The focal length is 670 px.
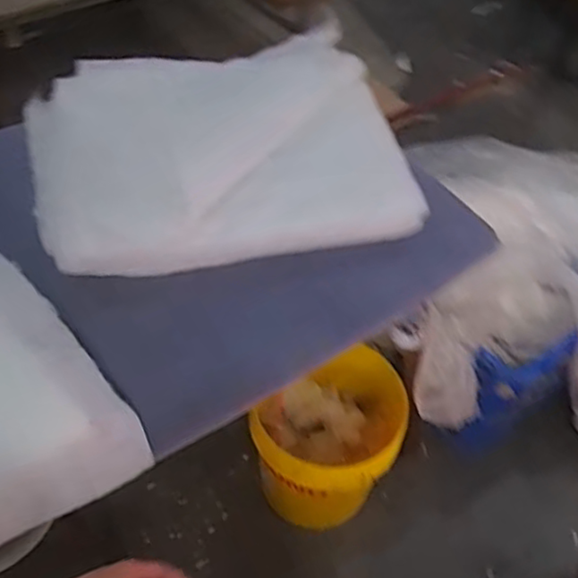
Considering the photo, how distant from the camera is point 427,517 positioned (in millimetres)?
1451

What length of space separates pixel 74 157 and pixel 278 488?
2.487 ft

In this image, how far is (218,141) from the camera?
1.096 meters

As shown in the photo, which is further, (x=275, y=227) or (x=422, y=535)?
(x=422, y=535)

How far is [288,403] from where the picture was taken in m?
1.440

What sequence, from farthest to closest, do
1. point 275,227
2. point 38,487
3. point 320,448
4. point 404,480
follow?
point 404,480 → point 320,448 → point 275,227 → point 38,487

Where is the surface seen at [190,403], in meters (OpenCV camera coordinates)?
(-0.137, 0.158, 0.919)

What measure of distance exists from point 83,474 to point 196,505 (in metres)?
0.801

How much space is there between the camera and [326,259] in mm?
1057

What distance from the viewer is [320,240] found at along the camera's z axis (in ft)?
3.492

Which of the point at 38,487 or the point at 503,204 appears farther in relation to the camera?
the point at 503,204

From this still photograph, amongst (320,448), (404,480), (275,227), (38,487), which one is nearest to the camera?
(38,487)

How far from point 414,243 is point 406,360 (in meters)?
0.341

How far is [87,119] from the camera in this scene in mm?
1154

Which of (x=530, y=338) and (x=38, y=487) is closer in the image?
(x=38, y=487)

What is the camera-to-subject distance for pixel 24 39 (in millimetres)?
2137

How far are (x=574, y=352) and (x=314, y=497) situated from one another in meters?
0.673

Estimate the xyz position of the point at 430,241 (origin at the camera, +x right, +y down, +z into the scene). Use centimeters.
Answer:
(23.0, -7.8, 108.3)

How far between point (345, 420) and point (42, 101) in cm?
88.4

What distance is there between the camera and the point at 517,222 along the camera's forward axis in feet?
5.125

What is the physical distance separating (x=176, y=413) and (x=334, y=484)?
1.599 ft

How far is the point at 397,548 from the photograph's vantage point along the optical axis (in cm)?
137.1

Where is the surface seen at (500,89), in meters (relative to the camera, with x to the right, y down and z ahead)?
(0.818, -0.773, 2.596)
